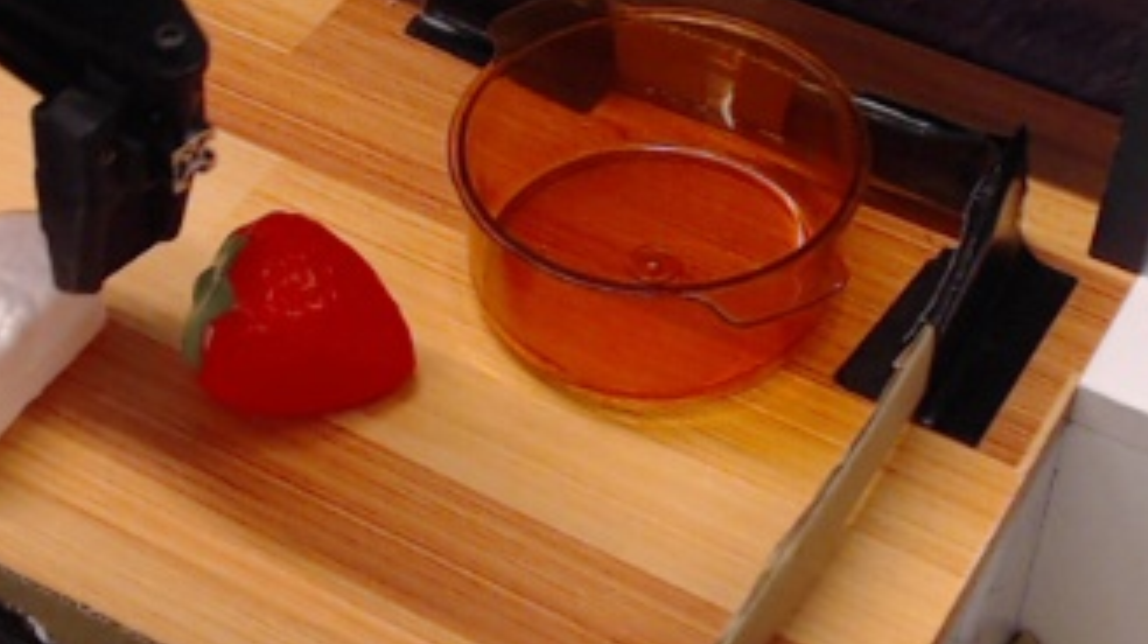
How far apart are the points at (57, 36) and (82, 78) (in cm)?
1.2
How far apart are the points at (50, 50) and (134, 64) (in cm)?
3.1
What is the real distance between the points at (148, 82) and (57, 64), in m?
0.021
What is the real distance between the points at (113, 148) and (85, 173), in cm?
0.7
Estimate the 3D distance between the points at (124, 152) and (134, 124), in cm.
0.6
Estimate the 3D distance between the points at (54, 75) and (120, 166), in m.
0.022
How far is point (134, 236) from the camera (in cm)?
40.2
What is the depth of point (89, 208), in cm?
37.4
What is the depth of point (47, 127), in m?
0.367
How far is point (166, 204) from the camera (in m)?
0.404
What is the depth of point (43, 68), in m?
0.377
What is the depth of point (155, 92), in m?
0.367
